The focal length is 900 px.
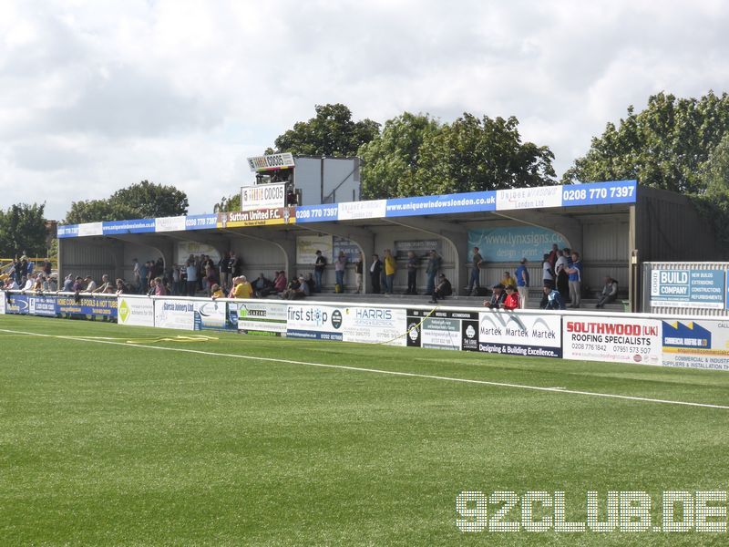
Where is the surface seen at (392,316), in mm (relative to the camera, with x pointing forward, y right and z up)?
(23016, 714, -1112)

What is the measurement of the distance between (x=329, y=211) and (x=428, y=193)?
880 inches

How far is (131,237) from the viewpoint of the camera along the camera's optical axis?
4744 cm

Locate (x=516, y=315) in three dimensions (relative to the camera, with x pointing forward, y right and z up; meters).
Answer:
(20.38, 3.45, -0.96)

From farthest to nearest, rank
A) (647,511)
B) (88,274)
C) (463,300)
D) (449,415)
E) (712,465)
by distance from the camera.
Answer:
1. (88,274)
2. (463,300)
3. (449,415)
4. (712,465)
5. (647,511)

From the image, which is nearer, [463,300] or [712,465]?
[712,465]

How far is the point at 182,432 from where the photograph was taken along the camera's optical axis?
8.90 m

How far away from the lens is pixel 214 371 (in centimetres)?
1506

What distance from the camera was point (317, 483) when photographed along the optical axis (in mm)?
6750

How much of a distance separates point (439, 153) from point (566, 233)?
26.9 meters

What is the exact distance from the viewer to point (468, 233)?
33906 mm

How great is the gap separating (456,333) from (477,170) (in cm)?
3415

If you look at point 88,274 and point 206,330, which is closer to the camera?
point 206,330

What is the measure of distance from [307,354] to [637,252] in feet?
34.1

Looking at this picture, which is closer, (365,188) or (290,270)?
(290,270)

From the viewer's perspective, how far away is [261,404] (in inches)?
434

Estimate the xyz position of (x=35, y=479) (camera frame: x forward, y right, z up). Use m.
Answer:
(6.77, -2.49, -1.56)

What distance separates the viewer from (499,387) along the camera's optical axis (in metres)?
13.2

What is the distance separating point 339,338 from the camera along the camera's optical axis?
24.3m

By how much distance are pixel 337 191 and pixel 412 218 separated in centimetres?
1168

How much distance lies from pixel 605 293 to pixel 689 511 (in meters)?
21.8

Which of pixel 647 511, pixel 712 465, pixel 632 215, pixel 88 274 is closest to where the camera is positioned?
pixel 647 511

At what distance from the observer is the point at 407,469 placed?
23.7ft
